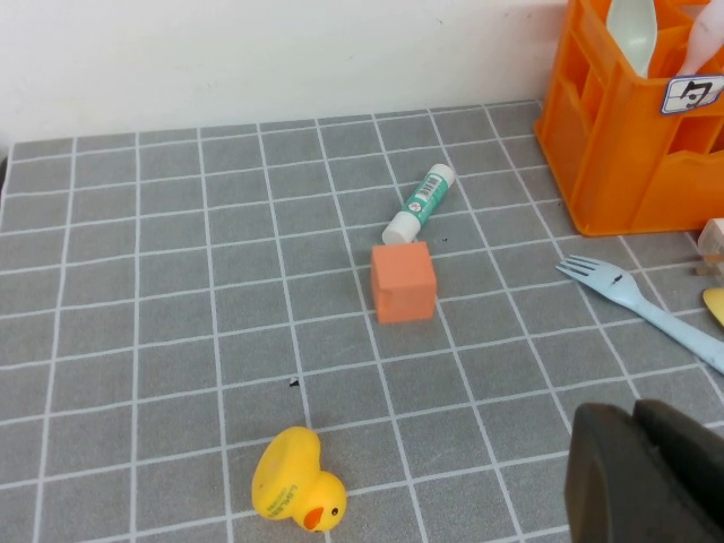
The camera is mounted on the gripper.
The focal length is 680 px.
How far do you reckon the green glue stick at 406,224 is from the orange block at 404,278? Approximately 7.0cm
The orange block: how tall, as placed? Approximately 3.8cm
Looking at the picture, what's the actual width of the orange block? Approximately 4.0cm
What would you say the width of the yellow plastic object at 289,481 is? Approximately 4.7cm
